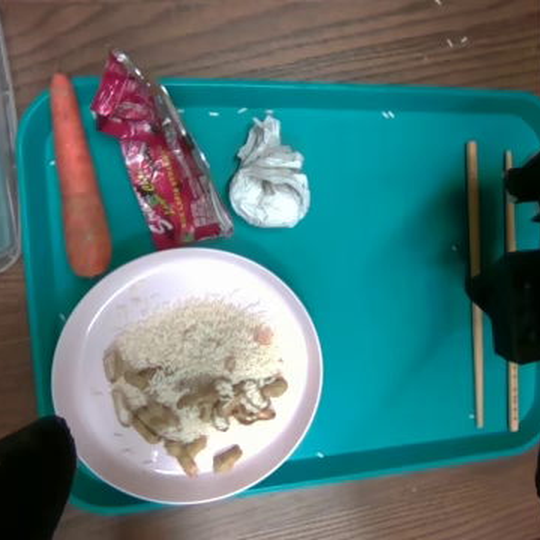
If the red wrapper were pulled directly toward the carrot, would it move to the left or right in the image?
left
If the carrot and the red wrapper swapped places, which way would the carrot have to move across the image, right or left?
right
